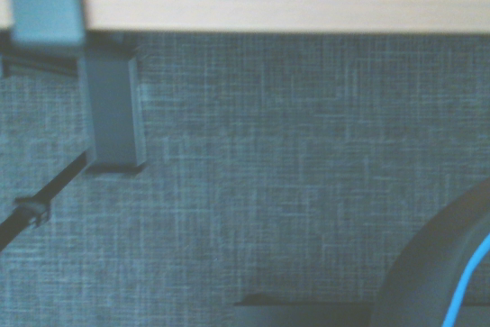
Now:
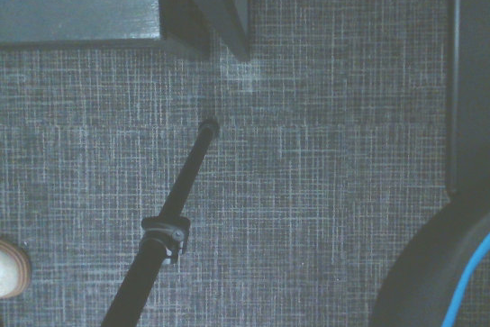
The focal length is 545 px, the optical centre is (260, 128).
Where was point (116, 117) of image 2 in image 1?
[31, 129]
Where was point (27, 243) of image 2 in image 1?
out of view
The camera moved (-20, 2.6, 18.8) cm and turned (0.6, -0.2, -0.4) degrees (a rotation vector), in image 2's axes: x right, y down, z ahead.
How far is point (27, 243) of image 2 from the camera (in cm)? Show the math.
In image 1: out of view, so can't triangulate
Estimated depth: about 84.9 cm
